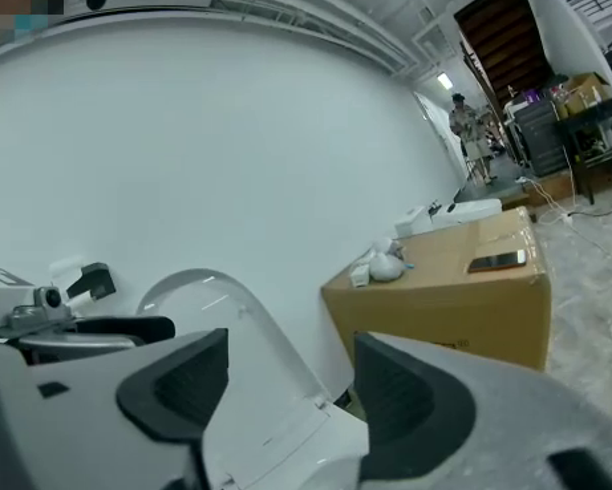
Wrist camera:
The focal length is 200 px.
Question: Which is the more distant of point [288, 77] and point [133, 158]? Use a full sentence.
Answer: Of point [288, 77] and point [133, 158], the one with the larger depth is point [288, 77].

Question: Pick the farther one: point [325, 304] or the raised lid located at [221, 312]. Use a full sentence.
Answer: Measured from the camera, the farther of point [325, 304] and the raised lid located at [221, 312] is point [325, 304].

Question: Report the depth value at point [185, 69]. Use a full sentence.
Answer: The camera sees point [185, 69] at a depth of 724 mm.

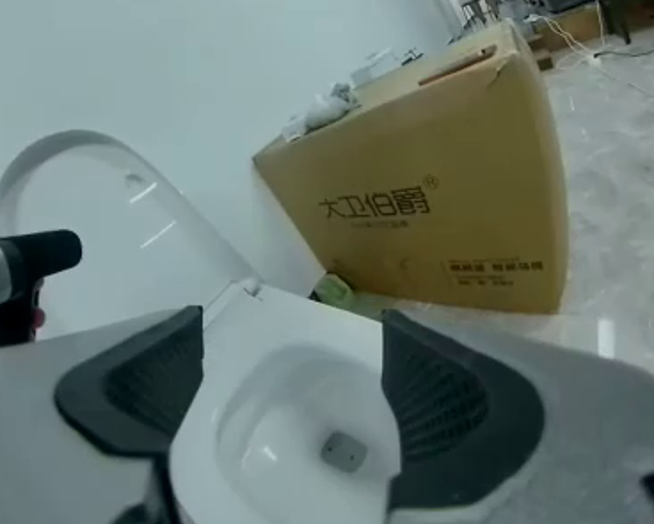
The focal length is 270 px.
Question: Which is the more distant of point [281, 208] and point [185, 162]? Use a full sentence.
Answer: Of point [281, 208] and point [185, 162], the one with the larger depth is point [281, 208].

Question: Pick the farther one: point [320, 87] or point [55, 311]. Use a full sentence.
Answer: Measured from the camera, the farther of point [320, 87] and point [55, 311] is point [320, 87].

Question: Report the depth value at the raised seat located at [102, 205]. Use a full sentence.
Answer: The camera sees the raised seat located at [102, 205] at a depth of 423 mm.

